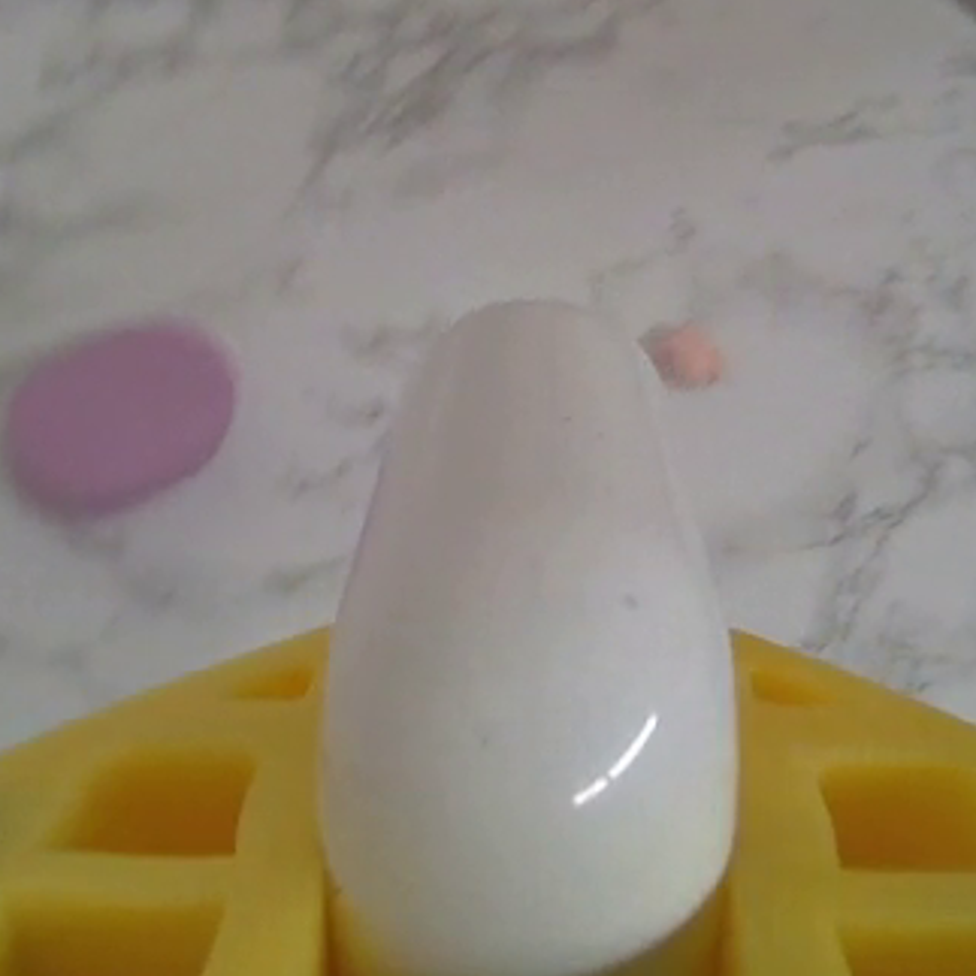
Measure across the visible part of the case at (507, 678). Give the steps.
Actual span ≈ 2.3 cm
Edges: (324, 678), (735, 678)
Apparent span = 735 - 324 = 411 px
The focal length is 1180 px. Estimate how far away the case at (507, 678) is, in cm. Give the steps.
Depth = focal length · actual span / apparent span = 1180 · 2.3 / 411 = 6.6 cm
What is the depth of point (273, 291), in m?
0.36
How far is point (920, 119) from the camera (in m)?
0.53
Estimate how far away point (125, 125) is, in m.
0.38
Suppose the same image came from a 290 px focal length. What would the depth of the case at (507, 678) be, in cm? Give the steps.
Depth = focal length · actual span / apparent span = 290 · 2.3 / 411 = 1.6 cm
